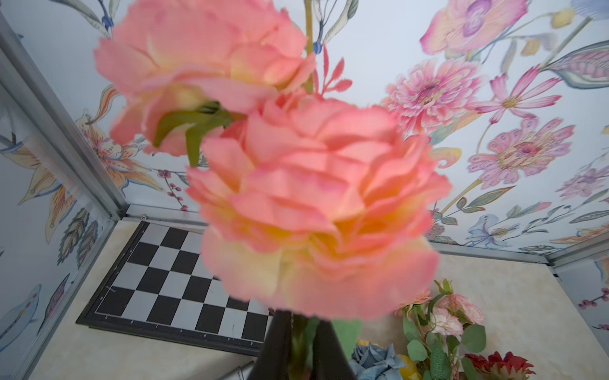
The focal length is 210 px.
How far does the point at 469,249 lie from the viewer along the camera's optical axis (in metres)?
0.592

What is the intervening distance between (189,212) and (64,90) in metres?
0.272

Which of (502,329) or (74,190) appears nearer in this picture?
(74,190)

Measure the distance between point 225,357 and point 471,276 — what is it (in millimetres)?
578

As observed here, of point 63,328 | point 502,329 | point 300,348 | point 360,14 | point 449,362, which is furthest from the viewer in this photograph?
point 502,329

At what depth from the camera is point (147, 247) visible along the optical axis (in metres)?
0.375

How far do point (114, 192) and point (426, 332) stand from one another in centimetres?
64.3

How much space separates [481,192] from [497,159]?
0.289 ft

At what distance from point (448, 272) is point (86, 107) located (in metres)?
0.765

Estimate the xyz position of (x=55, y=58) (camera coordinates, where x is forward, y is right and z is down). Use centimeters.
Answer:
(25.9, -29.9, -14.4)

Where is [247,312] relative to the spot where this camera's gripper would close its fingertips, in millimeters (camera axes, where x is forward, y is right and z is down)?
(257, -90, 146)

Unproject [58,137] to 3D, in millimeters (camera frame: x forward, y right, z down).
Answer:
(315, -359, -66)

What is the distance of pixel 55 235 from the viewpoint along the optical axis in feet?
1.151

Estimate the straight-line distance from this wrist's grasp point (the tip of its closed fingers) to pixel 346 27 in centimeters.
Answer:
25.8

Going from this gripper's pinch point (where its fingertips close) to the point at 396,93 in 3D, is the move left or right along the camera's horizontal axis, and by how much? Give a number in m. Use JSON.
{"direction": "right", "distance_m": 0.125}

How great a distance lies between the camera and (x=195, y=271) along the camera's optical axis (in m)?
0.369

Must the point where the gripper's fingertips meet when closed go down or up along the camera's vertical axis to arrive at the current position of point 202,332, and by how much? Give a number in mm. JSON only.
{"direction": "down", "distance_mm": 160}

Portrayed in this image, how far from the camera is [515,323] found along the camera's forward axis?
0.484 metres

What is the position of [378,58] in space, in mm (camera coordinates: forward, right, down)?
(254, 91, -142)

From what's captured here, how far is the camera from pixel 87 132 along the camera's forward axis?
1.100ft

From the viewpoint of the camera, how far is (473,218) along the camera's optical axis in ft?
1.637

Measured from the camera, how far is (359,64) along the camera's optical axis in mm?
259

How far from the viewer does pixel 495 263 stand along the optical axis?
0.572 m

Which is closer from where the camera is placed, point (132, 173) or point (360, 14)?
point (360, 14)

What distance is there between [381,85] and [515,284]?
2.070 feet

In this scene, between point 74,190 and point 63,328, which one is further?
point 74,190

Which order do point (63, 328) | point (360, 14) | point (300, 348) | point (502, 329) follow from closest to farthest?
point (300, 348)
point (360, 14)
point (63, 328)
point (502, 329)
